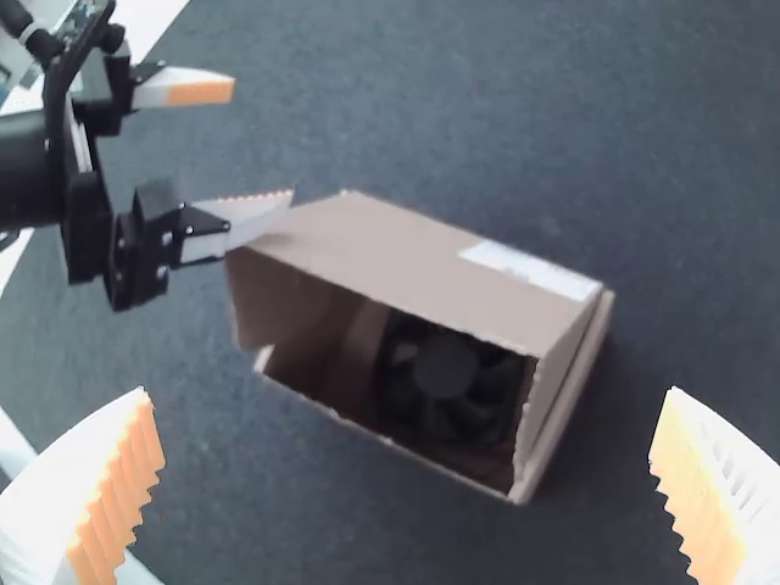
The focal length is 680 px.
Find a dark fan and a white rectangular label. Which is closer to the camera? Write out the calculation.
Dark fan: at (447, 384), depth ≈ 42.4 cm
White rectangular label: at (529, 268), depth ≈ 35.6 cm
Compare the depths: 35.6 < 42.4
Closer: white rectangular label
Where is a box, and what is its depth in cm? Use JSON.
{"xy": [354, 262], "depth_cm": 31.4}
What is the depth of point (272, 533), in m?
0.458
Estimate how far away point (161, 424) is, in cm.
50.6
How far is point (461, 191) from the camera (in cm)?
49.3
